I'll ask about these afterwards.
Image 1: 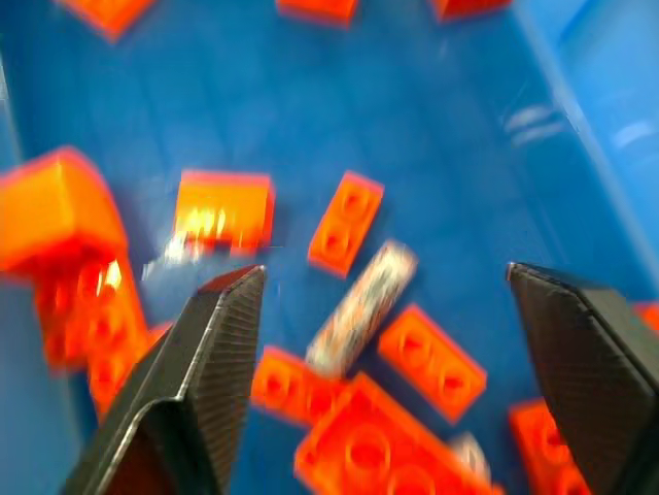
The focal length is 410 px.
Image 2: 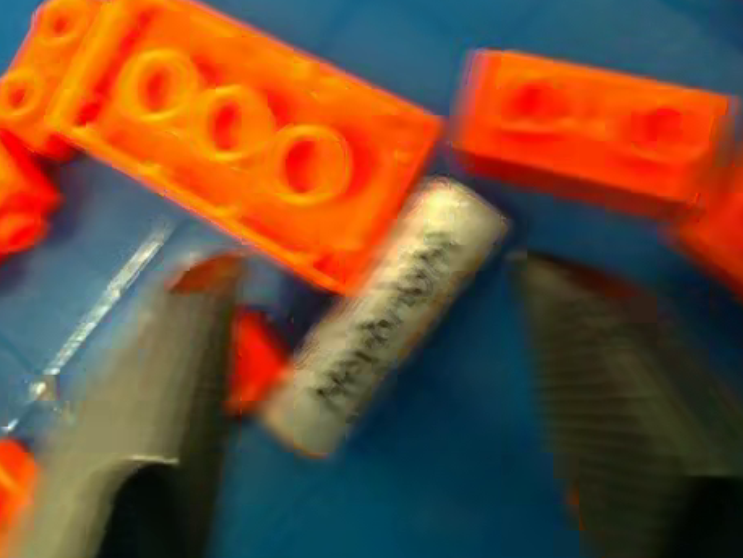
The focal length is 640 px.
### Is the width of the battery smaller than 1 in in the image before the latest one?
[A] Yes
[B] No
[A]

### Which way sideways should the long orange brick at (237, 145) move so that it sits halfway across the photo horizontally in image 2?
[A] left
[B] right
[B]

